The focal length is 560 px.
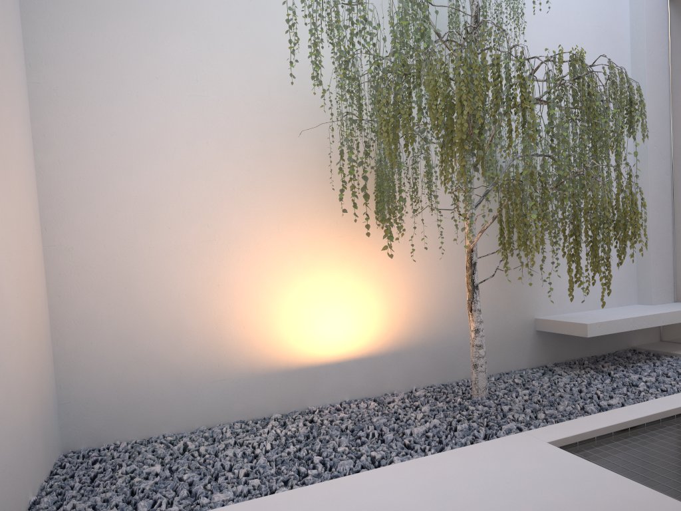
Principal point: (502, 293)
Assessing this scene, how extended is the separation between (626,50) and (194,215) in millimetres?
3853

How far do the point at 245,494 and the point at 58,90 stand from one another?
8.17 ft

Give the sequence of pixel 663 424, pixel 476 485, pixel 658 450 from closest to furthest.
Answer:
1. pixel 476 485
2. pixel 658 450
3. pixel 663 424

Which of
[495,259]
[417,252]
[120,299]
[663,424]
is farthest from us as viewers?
[495,259]

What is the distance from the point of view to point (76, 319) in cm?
314

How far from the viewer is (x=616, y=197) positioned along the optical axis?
332cm

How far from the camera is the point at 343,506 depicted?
2.14 meters

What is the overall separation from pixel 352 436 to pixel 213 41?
2558 mm

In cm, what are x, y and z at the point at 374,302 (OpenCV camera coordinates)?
(-88, 6, 399)

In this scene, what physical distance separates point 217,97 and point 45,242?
1.25 meters

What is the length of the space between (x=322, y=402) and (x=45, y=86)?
241 cm

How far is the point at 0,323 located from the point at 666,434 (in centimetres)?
299

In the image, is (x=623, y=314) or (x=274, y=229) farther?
(x=623, y=314)

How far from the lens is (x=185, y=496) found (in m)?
2.39

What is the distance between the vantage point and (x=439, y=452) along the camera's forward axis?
2802 millimetres

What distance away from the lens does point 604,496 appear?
208 centimetres

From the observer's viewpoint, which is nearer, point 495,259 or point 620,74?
point 620,74

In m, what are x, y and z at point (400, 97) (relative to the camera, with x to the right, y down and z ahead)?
(-0.54, -1.03, 2.95)

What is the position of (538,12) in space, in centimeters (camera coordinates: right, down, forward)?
(29, -231, 461)

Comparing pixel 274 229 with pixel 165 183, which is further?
pixel 274 229

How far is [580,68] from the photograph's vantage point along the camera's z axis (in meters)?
3.22

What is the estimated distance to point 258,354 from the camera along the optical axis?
3.62 metres

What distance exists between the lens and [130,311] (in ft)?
10.7
